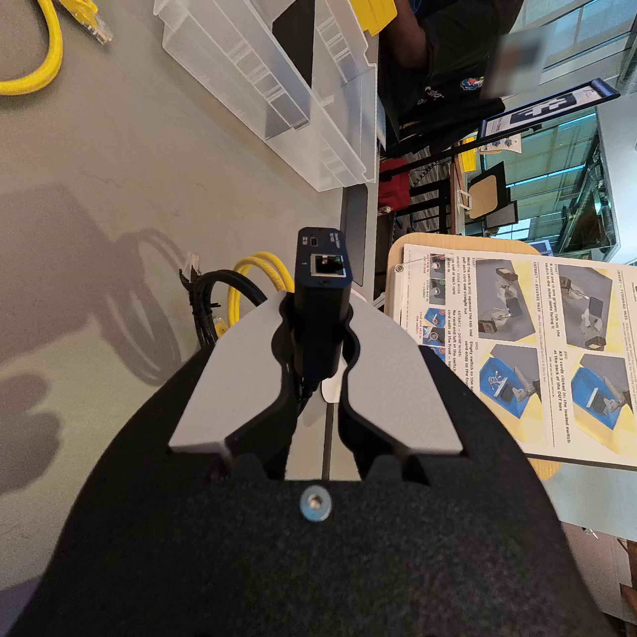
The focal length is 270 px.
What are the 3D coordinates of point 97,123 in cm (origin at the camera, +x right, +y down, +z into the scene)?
(-17.2, -15.1, 20.7)

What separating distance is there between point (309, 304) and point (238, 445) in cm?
5.1

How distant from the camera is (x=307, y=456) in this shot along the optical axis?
1.342ft

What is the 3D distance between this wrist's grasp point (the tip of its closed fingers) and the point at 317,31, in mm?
474

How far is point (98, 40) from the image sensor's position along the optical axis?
20.9cm

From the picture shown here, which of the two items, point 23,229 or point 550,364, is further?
point 550,364

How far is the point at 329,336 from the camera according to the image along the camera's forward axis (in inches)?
4.23

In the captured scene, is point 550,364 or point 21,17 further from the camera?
point 550,364

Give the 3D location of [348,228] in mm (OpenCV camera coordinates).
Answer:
(63, -188, 559)

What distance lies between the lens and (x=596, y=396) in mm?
358

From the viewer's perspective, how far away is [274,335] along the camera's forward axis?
9.7cm

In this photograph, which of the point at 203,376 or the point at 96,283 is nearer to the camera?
the point at 203,376

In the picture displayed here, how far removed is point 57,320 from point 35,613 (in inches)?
7.97

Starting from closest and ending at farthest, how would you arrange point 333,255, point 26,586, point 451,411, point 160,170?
point 451,411 → point 333,255 → point 26,586 → point 160,170

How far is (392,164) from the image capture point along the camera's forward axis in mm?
2260

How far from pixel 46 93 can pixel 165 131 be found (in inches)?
3.25

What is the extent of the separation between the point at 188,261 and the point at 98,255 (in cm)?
7.2

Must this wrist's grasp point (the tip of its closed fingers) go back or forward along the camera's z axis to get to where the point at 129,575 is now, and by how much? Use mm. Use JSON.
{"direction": "back", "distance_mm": 102}

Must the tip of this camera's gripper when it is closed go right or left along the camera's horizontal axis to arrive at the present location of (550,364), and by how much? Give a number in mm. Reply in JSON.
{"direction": "right", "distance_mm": 320}

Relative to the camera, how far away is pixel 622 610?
437.4cm

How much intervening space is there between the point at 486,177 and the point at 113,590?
3.131 meters

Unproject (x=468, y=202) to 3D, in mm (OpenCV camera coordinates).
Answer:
(1435, -1107, 2560)

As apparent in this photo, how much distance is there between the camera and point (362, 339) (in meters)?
0.095

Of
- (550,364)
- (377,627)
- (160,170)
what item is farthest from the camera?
(550,364)

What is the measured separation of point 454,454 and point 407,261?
1.250 feet

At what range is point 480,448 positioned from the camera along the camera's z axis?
0.205ft

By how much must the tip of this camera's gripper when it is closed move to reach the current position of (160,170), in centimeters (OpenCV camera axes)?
(-14.5, -12.6, 10.3)
